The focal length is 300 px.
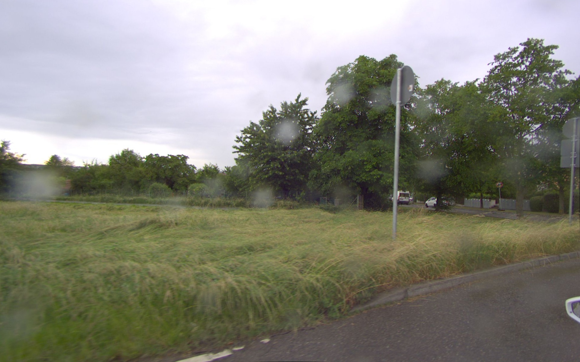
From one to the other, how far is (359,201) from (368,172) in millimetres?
2933

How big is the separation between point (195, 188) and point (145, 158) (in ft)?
48.4

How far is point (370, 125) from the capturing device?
19806mm

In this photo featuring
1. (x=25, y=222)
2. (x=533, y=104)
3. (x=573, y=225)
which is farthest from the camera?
(x=533, y=104)

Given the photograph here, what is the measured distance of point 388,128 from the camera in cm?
1899

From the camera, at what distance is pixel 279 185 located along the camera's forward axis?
25772 millimetres

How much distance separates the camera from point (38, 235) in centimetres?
710

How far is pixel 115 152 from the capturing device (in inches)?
1989

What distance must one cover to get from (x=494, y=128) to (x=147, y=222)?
18864 mm

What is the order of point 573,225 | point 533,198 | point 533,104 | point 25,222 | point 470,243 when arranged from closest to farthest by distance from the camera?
point 470,243 < point 573,225 < point 25,222 < point 533,104 < point 533,198

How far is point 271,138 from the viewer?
886 inches

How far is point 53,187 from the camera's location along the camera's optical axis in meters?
44.9

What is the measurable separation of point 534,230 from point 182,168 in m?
45.0

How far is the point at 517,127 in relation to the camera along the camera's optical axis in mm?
14569

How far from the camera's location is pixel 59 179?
148ft

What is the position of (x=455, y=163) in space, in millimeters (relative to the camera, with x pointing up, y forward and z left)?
(1369, 21810, -11946)

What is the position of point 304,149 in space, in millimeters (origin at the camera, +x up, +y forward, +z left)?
(2778, 25650, -1098)

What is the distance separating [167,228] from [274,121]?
1741 cm

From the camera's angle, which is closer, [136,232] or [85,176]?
[136,232]

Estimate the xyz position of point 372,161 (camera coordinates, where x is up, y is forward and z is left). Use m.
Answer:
(1.30, 18.63, -5.05)

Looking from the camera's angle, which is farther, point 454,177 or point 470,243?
point 454,177

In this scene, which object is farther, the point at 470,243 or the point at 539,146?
the point at 539,146

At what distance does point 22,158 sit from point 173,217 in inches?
1420
